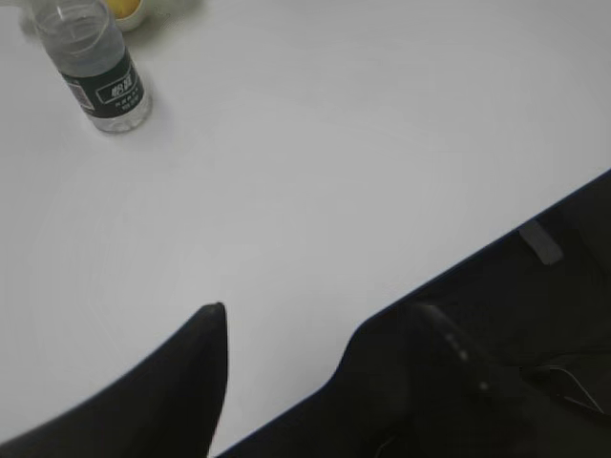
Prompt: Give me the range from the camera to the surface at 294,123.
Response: about 18 inches

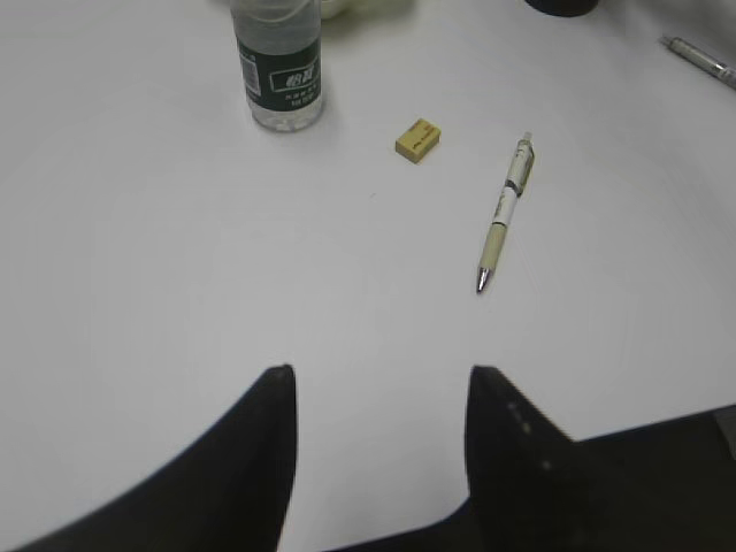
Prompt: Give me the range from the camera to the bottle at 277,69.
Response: about 15 inches

